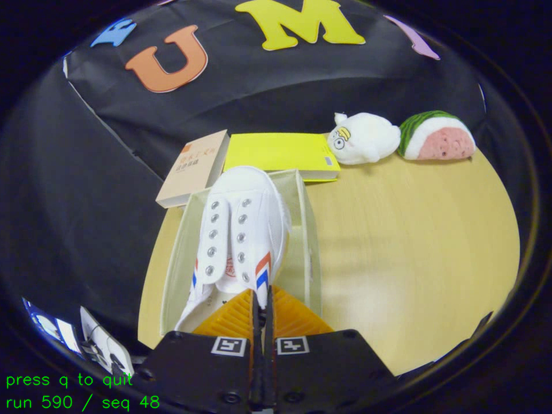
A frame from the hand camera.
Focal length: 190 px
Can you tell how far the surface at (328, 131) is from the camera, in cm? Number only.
62.9
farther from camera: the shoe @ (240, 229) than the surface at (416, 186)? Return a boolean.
false
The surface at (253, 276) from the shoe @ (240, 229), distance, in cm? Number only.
4.5
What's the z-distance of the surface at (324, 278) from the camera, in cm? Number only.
28.9
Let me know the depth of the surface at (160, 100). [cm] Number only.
45.7
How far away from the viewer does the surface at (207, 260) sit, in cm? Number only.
13.9
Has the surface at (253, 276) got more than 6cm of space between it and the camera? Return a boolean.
true
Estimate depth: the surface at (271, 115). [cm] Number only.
58.1
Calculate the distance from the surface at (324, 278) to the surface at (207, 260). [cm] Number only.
22.4
